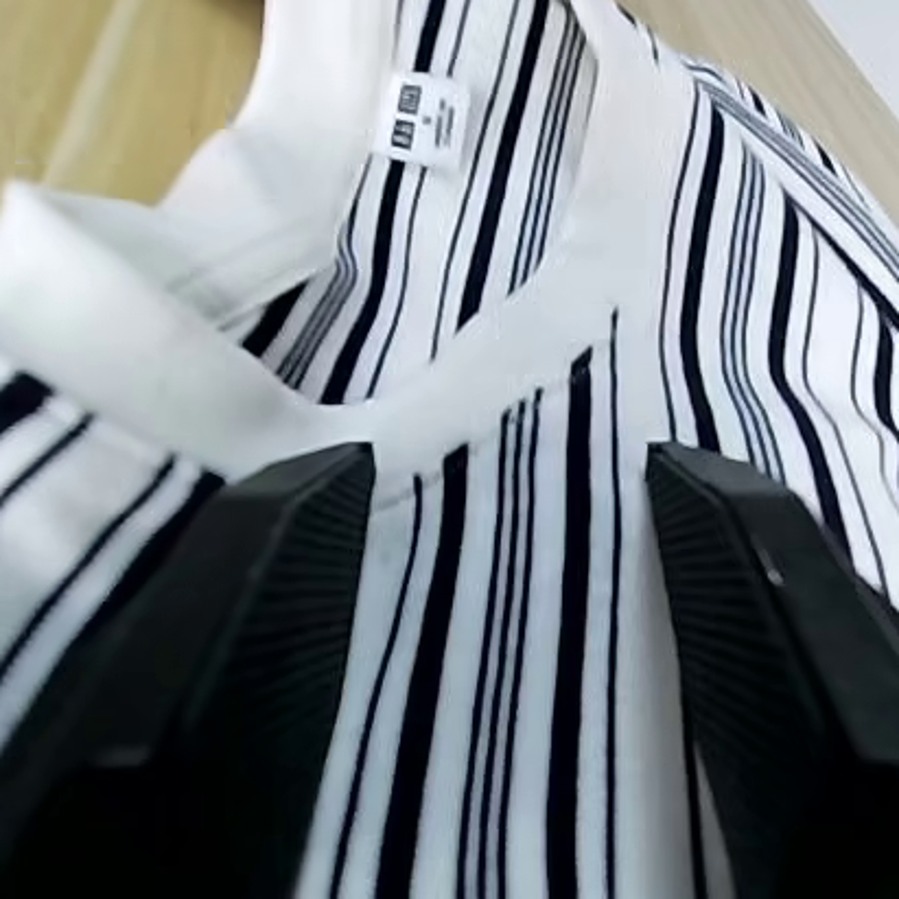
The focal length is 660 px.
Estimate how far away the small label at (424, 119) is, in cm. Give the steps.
Actual size ≈ 2.0 cm
Edge pixels: (382, 113), (464, 126)
Apparent size = √((464 - 382)² + (126 - 113)²) = 83 px
Distance from the camera = focal length · actual size / apparent size = 660 · 2.0 / 83 = 15.9 cm
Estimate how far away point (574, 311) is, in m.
0.14
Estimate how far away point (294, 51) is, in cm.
15.2
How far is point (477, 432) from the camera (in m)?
0.12
